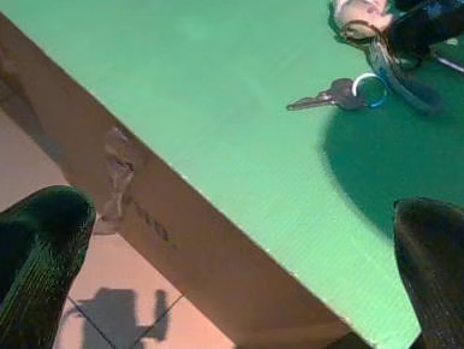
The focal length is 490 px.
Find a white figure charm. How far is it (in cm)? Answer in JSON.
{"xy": [367, 10], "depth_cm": 33.7}
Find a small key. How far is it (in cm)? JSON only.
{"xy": [338, 95], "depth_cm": 32.6}
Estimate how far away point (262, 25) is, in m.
0.350
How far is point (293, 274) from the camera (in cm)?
28.2
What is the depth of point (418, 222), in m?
0.090
